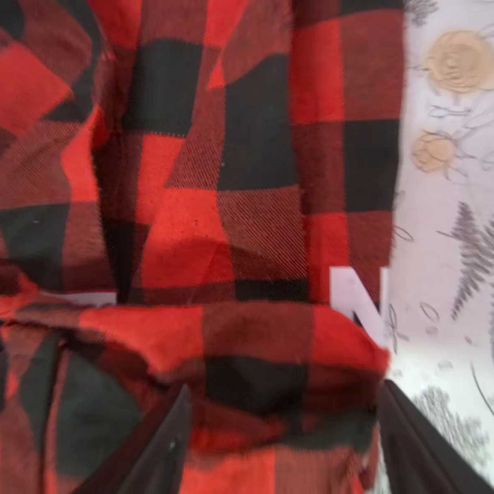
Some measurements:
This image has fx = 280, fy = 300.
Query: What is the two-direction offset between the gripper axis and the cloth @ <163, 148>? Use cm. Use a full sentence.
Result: The lateral and vertical move bringing the gripper in line with the cloth @ <163, 148> is 5.5 cm left and 6.5 cm up.
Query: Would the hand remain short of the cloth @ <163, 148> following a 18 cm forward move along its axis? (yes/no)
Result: No
